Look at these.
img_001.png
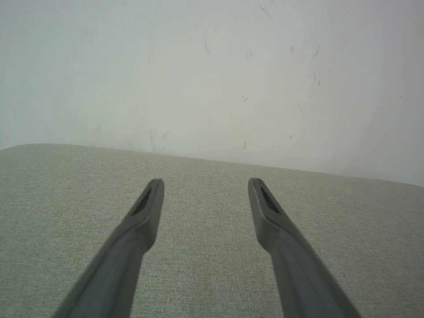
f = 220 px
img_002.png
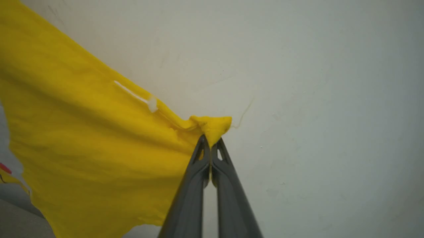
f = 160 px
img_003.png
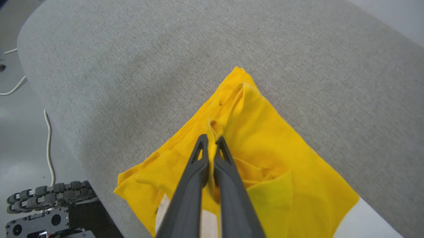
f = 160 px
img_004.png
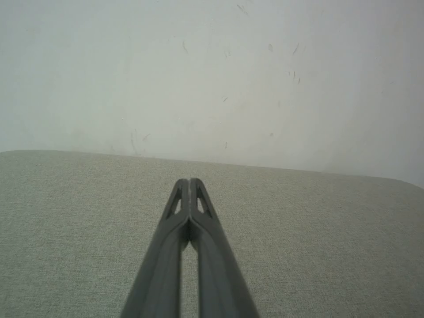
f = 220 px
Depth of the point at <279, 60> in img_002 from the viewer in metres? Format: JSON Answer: {"answer_m": 0.223}
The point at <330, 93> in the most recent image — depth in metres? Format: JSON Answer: {"answer_m": 0.560}
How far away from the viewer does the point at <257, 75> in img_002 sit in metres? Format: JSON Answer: {"answer_m": 0.229}
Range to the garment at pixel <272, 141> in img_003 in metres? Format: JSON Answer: {"answer_m": 0.152}
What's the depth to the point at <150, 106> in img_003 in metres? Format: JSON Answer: {"answer_m": 0.199}
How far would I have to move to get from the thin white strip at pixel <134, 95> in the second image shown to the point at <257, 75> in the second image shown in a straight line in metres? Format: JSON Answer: {"answer_m": 0.175}
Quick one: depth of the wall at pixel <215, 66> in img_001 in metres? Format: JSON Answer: {"answer_m": 0.509}
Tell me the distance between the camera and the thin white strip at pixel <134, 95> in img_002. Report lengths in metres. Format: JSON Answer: {"answer_m": 0.227}
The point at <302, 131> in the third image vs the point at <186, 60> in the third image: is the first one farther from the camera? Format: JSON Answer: {"answer": false}
